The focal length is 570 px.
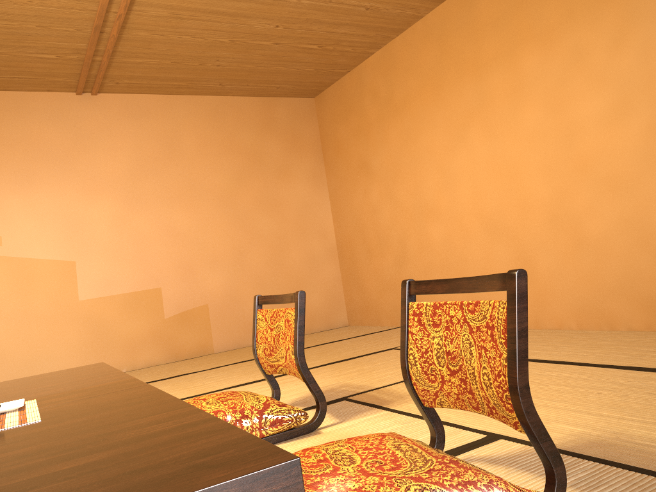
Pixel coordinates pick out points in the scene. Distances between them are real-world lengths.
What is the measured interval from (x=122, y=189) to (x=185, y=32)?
1.63 metres

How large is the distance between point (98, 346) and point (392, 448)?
416 centimetres

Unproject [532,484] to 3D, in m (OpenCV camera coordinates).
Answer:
(0.51, 0.57, 1.42)

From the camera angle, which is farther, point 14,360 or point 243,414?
point 14,360

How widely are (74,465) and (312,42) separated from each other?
4.35 metres

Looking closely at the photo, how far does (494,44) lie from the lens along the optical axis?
3936mm

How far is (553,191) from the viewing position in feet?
12.0

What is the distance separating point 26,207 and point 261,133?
2.30m

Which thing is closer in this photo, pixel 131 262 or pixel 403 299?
pixel 403 299

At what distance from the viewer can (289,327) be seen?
230 centimetres

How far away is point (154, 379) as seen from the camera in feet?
14.0

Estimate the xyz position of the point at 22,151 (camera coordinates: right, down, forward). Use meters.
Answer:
(-2.56, -0.89, 4.77)

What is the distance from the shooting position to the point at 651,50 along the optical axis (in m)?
3.02

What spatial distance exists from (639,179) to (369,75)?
278 centimetres

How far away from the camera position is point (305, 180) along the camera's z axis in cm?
603

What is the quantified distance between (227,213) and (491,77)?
2.79m

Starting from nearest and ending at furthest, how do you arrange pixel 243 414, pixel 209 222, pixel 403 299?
pixel 403 299
pixel 243 414
pixel 209 222

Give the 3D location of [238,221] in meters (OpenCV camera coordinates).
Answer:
(-0.89, -0.36, 5.63)

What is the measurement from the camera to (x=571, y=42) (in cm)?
343

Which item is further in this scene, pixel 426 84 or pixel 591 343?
pixel 426 84

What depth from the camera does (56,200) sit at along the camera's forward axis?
486 cm

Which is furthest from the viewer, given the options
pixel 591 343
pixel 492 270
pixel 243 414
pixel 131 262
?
pixel 131 262

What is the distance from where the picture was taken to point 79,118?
5.01 m
